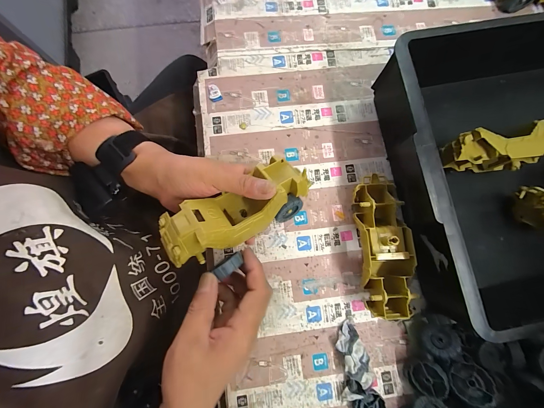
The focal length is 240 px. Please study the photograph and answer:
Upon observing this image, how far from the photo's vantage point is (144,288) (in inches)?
10.61

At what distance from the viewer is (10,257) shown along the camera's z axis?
169mm

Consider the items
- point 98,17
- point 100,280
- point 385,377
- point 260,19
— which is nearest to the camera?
point 100,280

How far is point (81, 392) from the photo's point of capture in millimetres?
175

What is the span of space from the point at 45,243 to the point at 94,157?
0.363 ft

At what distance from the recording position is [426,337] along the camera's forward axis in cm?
29.9

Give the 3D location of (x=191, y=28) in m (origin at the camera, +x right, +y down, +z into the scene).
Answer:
(-0.418, -0.915, 1.246)

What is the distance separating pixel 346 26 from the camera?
39.6 cm

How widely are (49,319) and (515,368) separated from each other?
0.503 meters

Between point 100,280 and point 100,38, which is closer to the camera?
point 100,280

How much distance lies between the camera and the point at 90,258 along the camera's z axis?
0.717ft

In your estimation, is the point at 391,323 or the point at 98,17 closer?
the point at 391,323

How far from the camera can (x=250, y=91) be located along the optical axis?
0.371m

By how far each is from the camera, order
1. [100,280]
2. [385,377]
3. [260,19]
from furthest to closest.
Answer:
[260,19] > [385,377] > [100,280]

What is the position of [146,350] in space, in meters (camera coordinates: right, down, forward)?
(-0.139, 0.162, 0.265)

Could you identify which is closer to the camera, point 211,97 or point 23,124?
point 23,124

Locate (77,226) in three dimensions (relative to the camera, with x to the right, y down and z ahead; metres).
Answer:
(-0.172, 0.020, 0.211)

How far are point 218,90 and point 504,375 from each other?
546mm

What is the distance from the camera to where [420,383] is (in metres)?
0.295

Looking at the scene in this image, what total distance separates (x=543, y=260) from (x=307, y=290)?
1.151ft

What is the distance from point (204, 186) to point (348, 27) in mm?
369

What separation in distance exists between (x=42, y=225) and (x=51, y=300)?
2.33 inches

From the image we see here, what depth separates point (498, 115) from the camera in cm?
40.2
